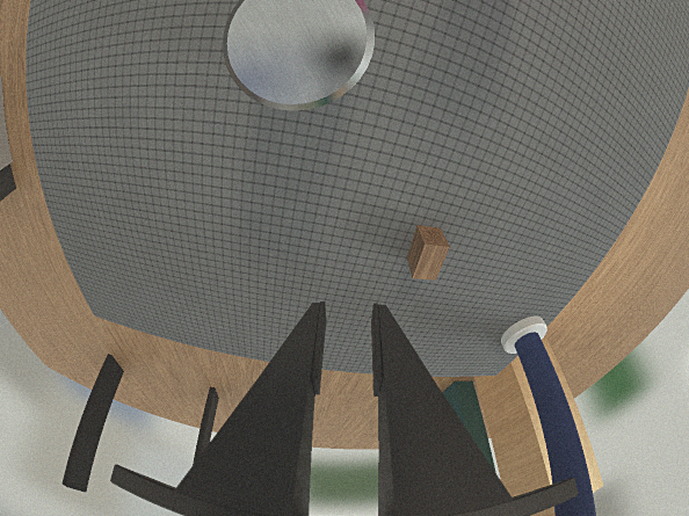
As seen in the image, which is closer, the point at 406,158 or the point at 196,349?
the point at 406,158

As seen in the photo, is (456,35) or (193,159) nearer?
(456,35)

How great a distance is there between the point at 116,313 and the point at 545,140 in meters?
0.696

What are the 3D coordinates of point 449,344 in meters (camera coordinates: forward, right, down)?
(0.447, 0.178, 0.149)

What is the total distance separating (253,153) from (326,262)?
147 mm

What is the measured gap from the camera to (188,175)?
0.254m

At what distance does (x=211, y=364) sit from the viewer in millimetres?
1915

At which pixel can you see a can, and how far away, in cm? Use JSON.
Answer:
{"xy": [298, 42], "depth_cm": 10.2}

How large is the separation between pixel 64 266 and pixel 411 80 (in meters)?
2.287

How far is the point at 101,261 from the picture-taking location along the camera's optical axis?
326 mm

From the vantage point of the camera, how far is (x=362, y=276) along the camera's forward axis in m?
0.343

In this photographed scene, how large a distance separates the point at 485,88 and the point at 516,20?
0.079 metres

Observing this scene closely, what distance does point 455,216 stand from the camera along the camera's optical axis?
0.948 feet

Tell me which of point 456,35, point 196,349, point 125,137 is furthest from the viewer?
point 196,349

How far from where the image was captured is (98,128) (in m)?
0.207

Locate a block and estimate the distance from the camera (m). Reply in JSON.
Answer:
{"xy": [427, 253], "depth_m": 0.277}

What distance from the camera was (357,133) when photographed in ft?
0.771

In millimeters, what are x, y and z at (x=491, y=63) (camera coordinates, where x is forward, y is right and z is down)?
(186, 128, -172)

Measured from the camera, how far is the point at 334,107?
8.64 inches
